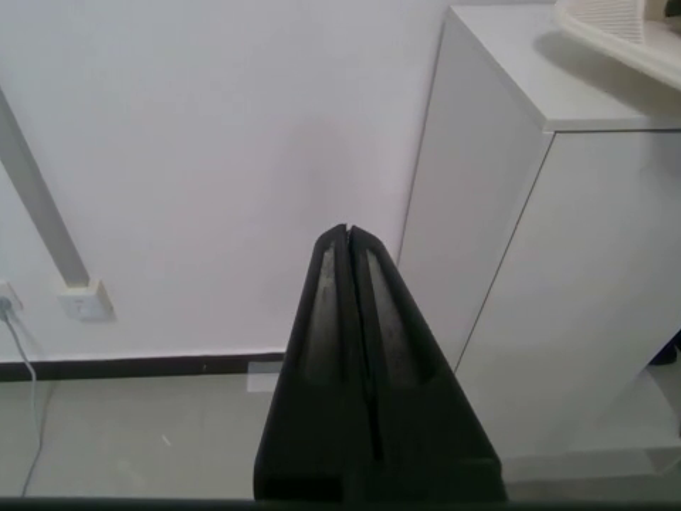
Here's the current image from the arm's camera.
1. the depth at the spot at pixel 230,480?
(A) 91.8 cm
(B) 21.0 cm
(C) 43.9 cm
(A) 91.8 cm
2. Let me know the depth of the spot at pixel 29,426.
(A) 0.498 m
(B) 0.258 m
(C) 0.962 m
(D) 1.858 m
(C) 0.962 m
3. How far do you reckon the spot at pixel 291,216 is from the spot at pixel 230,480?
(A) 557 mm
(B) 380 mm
(A) 557 mm
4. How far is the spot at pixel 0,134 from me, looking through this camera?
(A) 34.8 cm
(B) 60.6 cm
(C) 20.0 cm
(B) 60.6 cm
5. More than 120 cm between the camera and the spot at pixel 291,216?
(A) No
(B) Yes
(A) No
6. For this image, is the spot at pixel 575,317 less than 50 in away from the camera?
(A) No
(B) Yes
(B) Yes
